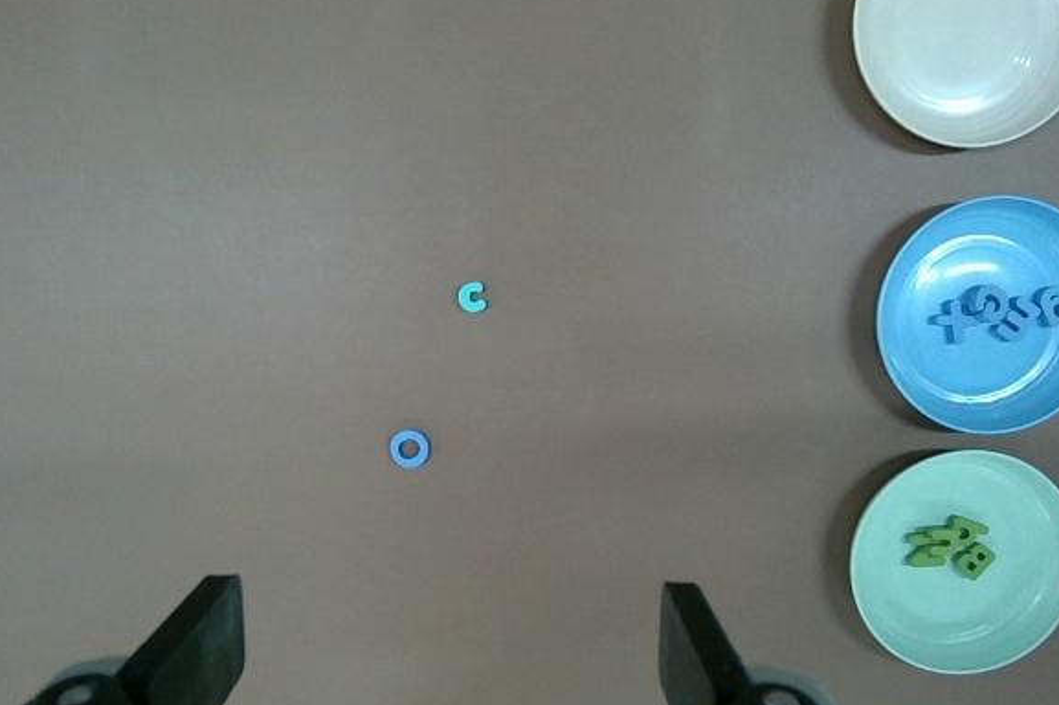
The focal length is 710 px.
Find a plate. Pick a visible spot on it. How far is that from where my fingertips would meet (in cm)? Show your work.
Where the fingertips would meet: at (453, 616), depth ≈ 16.4 cm
Plate: at (946, 623), depth ≈ 62.9 cm
Forward = object depth - fingertip depth = 62.9 - 16.4 = 46.5 cm
Right of the fingertips ≈ 41.0 cm
Down from the fingertips ≈ 18.4 cm
Straight-line distance = √(forward² + right² + down²) = √(46.5² + 41.0² + 18.4²) = 64.7 cm
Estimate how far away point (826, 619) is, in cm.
63.1
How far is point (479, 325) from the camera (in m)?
0.607
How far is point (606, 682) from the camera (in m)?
0.634
